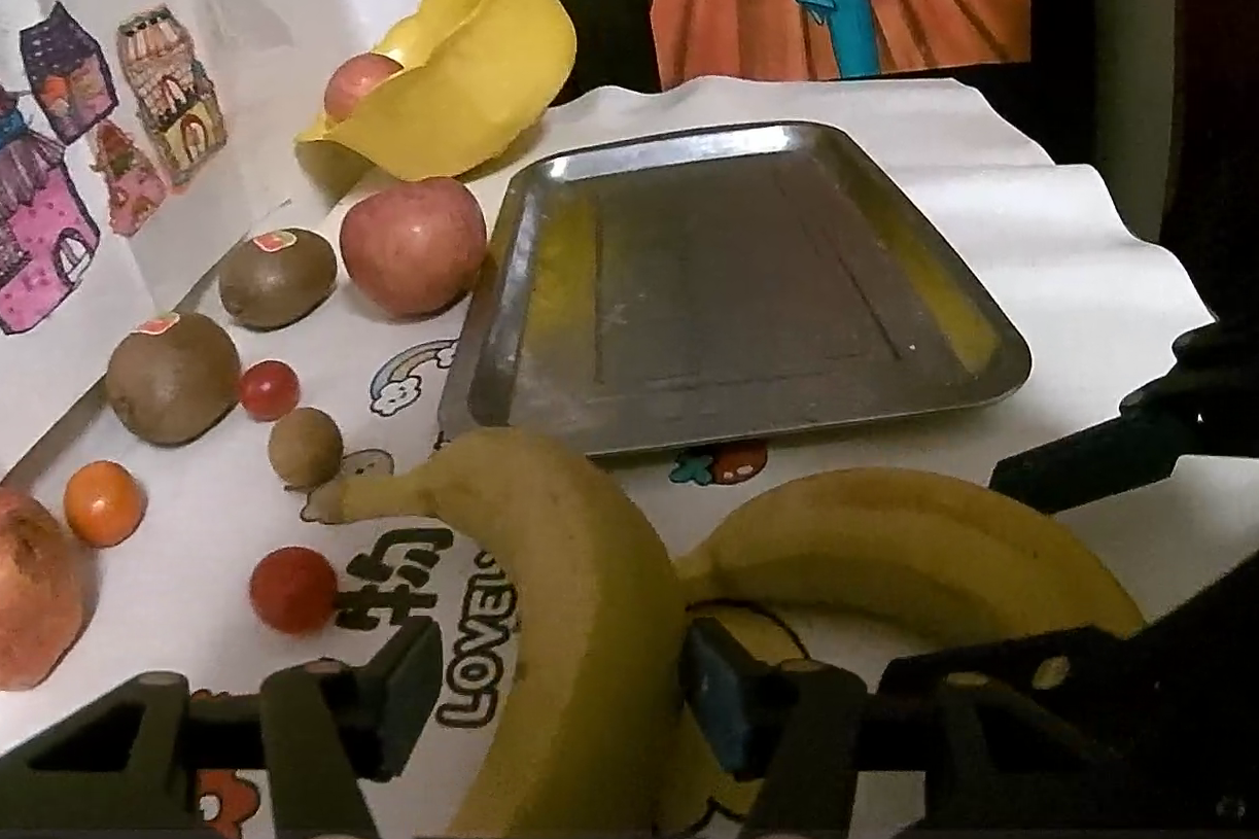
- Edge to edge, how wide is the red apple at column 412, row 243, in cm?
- Something like 6.4 cm.
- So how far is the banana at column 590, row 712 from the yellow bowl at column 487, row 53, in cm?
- About 40.3 cm apart.
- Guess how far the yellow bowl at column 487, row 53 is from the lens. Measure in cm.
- Maybe 41.2 cm.
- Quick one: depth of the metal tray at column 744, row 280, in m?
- 0.316 m, roughly.
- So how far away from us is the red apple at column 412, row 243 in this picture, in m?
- Roughly 0.312 m from the viewpoint.
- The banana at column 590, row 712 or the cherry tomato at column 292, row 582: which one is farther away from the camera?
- My answer is the cherry tomato.
